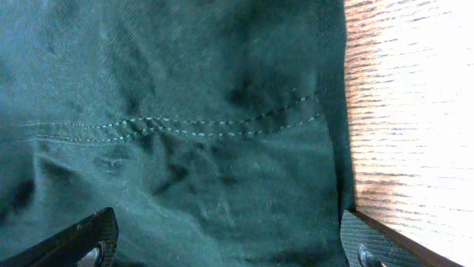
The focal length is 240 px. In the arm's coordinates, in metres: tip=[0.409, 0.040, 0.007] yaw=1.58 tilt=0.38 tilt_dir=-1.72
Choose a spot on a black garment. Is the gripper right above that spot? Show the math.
Black garment: at (164, 111)
Going straight down, the gripper lands at: (248, 196)
Gap right in the image ≈ -0.042 m
Gap up in the image ≈ 0.035 m
Image right, in the arm's axes = (cos(yaw), sin(yaw)) = (cos(1.58), sin(1.58)) = (-0.009, 1.000)
Image up, in the arm's axes = (-sin(yaw), cos(yaw)) = (-1.000, -0.009)
Move = gap right · image right + gap up · image up = -0.042 · (-0.009, 1.000) + 0.035 · (-1.000, -0.009) = (-0.035, -0.042) m
Goal = tip + move = (0.409, 0.040) + (-0.035, -0.042) = (0.374, -0.002) m
Length of the move = √((-0.035)² + (-0.042)²) = 0.055 m
Lined up (within 0.02 m)? 0.055 ≥ 0.02, so no
